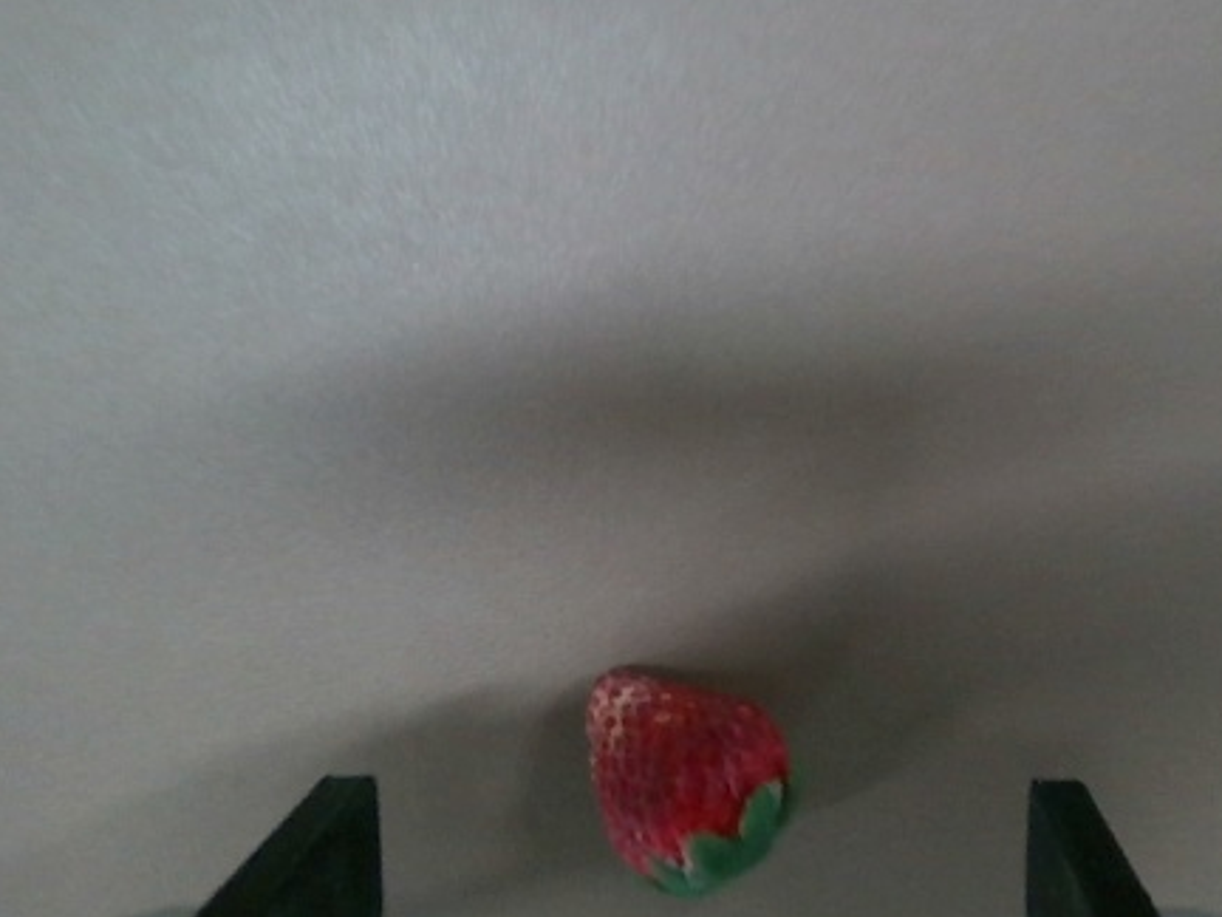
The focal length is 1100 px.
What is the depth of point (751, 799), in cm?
16.4
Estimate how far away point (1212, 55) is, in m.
0.189
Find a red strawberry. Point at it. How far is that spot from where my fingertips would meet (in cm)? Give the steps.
Where the fingertips would meet: at (706, 803), depth ≈ 16.4 cm
Red strawberry: at (688, 759), depth ≈ 16.4 cm
Ahead = object depth - fingertip depth = 16.4 - 16.4 = 0.0 cm
Right of the fingertips ≈ -0.3 cm
Down from the fingertips ≈ -0.7 cm
Straight-line distance = sqrt(ahead^2 + right^2 + down^2) = sqrt(0.0^2 + (-0.3)^2 + (-0.7)^2) = 0.8 cm
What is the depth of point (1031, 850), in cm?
14.6
